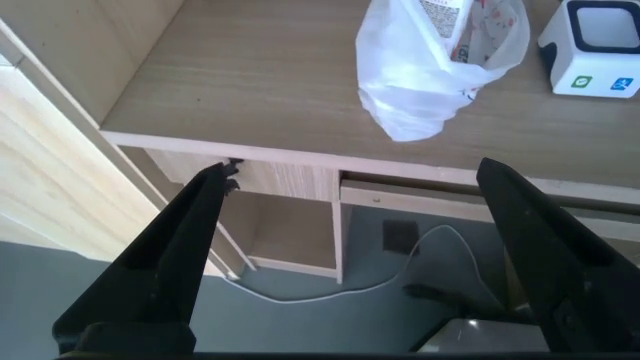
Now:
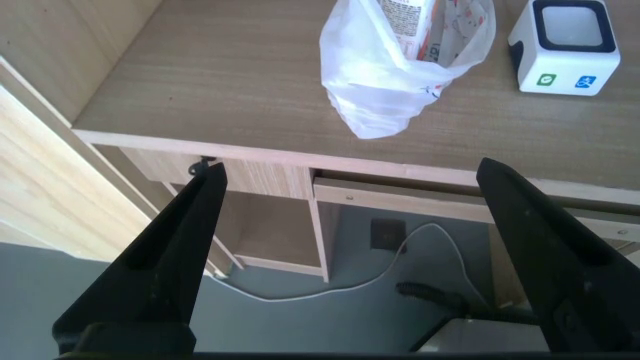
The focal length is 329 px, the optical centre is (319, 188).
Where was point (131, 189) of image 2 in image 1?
[152, 190]
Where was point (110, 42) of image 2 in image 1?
[136, 43]
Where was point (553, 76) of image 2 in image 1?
[589, 78]
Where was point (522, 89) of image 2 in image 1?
[556, 91]
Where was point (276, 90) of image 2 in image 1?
[305, 91]
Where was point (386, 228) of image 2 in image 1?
[398, 230]
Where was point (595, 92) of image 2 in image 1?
[631, 94]
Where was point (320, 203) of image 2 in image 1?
[343, 205]
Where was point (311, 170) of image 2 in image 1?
[340, 172]
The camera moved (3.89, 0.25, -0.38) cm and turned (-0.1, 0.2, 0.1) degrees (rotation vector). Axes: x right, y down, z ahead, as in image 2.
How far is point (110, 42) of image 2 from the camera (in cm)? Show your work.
In image 1: (136, 43)
Lens distortion: small
Corrected for the turn = (136, 43) rotated by (0.1, -0.2, -0.1) degrees = (134, 42)
Shift in x = 134 − 110 = 24 px
Pixels from centre = 134 − 319 = -185 px
Depth = (focal length × move right − pixels from centre × move ahead) / shift = (329 × 3.89 − (-185) × (-0.38)) / 24 = (1279.81 − 70.3) / 24 = 1209.51 / 24 = 50.4 cm
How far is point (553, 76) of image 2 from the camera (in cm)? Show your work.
In image 1: (589, 78)
Lens distortion: small
Corrected for the turn = (589, 78) rotated by (0.1, -0.2, -0.1) degrees = (587, 77)
Shift in x = 587 − 553 = 34 px
Pixels from centre = 587 − 319 = 268 px
Depth = (focal length × move right − pixels from centre × move ahead) / shift = (329 × 3.89 − 268 × (-0.38)) / 34 = (1279.81 − (-101.84)) / 34 = 1381.65 / 34 = 40.6 cm
